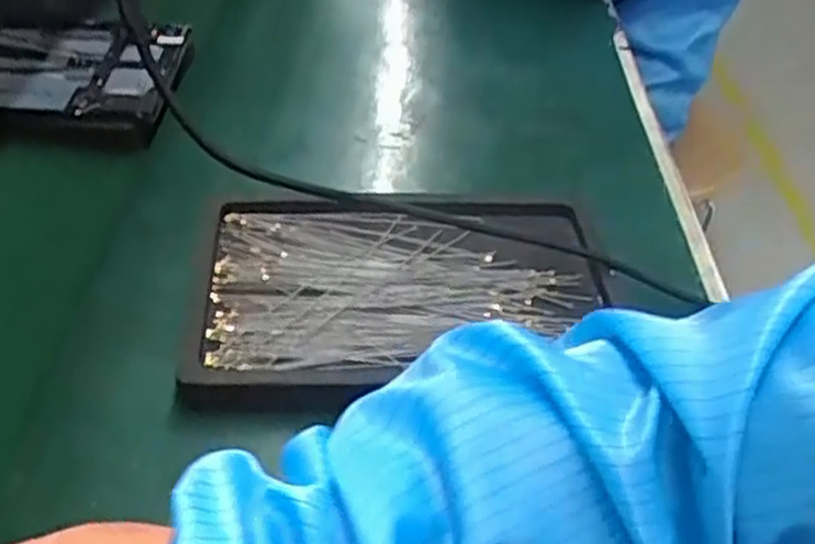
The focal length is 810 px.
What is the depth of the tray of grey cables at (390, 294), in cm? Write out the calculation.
Edges: (196, 297), (609, 302)
True span ≈ 24.1 cm
Apparent span = √((609 − 196)² + (302 − 297)²) = 413 px
Depth = focal length × true span / apparent span = 810 × 24.1 / 413 = 47.3 cm
